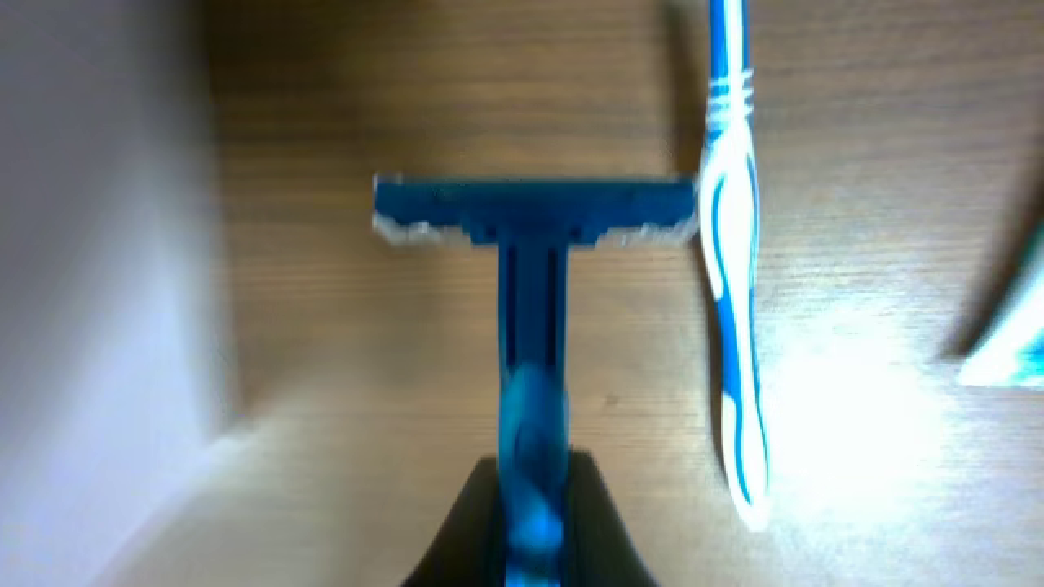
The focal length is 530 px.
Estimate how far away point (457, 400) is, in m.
0.189
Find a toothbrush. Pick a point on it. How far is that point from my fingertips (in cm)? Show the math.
Where the fingertips would meet: at (516, 485), depth ≈ 9.5 cm
Toothbrush: at (729, 173), depth ≈ 13.6 cm
Ahead = object depth - fingertip depth = 13.6 - 9.5 = 4.1 cm
Right of the fingertips ≈ 5.5 cm
Down from the fingertips ≈ -6.5 cm
Total distance = √(ahead² + right² + down²) = √(4.1² + 5.5² + (-6.5)²) = 9.5 cm
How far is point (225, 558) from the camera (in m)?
0.235
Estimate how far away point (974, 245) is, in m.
0.149
